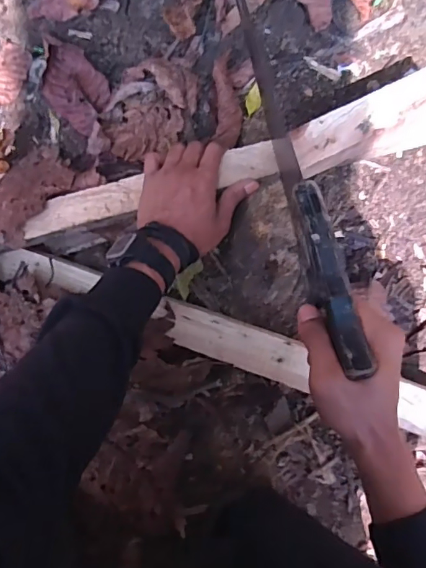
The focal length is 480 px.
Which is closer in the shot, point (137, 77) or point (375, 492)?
point (375, 492)

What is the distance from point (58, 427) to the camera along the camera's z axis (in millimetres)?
340

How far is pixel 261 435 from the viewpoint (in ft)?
2.017

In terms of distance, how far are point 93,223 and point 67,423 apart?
270mm

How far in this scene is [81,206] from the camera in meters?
0.562

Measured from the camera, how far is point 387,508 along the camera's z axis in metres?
0.371

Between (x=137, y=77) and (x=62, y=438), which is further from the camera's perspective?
(x=137, y=77)

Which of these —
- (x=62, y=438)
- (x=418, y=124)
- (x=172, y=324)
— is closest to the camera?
(x=62, y=438)

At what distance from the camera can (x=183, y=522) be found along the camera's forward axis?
606 millimetres

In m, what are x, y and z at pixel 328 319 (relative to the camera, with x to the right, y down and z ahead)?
(0.093, 0.028, 0.377)

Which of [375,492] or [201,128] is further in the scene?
[201,128]

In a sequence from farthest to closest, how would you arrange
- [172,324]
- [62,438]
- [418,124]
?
[172,324], [418,124], [62,438]

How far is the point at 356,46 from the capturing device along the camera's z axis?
0.636 metres

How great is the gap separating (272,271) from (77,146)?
30.3cm

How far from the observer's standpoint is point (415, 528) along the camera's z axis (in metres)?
0.380

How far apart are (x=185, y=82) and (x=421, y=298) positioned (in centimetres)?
42.5

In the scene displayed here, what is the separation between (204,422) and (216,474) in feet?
0.220

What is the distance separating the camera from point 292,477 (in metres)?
0.613

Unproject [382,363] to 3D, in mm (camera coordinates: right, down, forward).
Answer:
(130, 61, 361)

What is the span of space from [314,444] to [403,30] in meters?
0.572

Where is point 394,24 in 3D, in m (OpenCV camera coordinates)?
(0.249, -0.357, 0.636)

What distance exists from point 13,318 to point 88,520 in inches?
10.53

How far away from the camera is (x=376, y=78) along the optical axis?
64.0 centimetres
